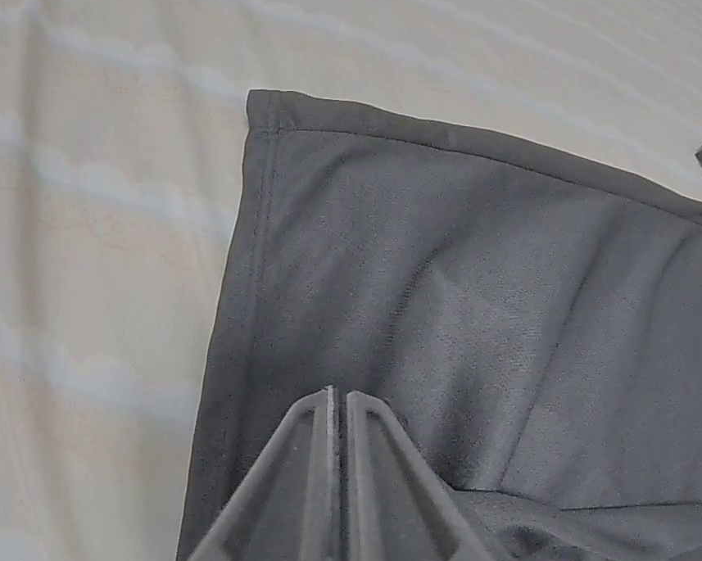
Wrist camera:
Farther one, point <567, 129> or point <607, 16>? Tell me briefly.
Point <607, 16>, it's more distant.
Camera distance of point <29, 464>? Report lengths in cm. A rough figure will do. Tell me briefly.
Estimated at 12 centimetres.
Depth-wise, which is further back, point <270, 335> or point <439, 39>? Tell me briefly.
point <439, 39>
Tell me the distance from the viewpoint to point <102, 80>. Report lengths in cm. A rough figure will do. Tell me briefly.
Maybe 18 centimetres.
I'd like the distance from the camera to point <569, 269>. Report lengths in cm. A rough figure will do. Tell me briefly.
Looks like 21 centimetres.
